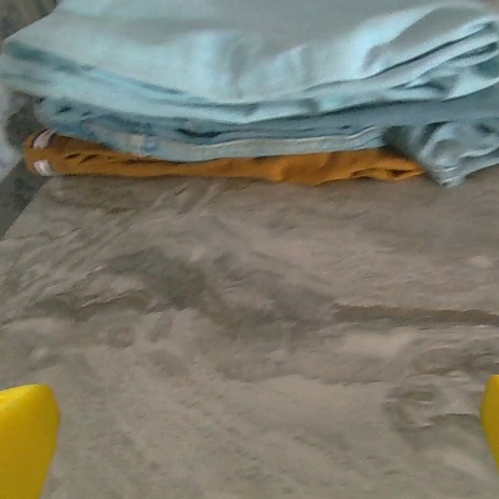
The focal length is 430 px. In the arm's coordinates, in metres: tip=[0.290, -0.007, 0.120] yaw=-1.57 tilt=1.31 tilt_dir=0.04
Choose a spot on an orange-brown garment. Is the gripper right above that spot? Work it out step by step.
Orange-brown garment: pixel (265, 167)
Spot straight below the gripper: below the picture
Error right in the picture: about -0.012 m
Error up in the picture: about 0.237 m
Picture right, in the arm's axes = (cos(yaw), sin(yaw)) = (cos(-1.57), sin(-1.57)) = (0.001, -1.000)
Picture up, in the arm's axes = (-sin(yaw), cos(yaw)) = (1.000, 0.001)
Move = error right * picture right + error up * picture up = -0.012 * (0.001, -1.000) + 0.237 * (1.000, 0.001) = (0.237, 0.012) m
New position = tip + move = (0.290, -0.007) + (0.237, 0.012) = (0.527, 0.005) m
Distance to move = sqrt(0.237^2 + 0.012^2) = 0.237 m
Lined up (within 0.02 m)? 0.237 >= 0.02, so no
